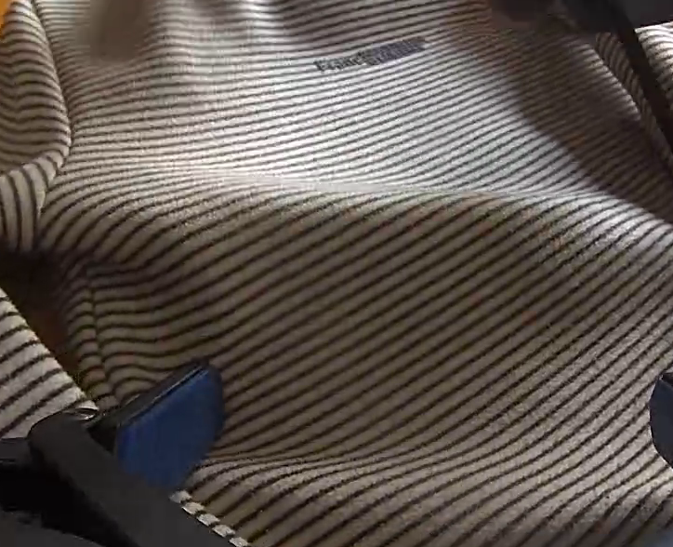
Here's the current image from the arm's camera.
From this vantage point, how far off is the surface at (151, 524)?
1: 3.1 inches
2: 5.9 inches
1
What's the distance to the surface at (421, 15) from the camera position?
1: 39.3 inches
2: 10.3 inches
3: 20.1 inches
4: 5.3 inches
2
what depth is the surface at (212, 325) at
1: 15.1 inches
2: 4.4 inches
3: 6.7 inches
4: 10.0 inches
3
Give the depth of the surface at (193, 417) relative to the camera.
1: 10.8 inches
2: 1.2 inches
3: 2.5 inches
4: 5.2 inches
4
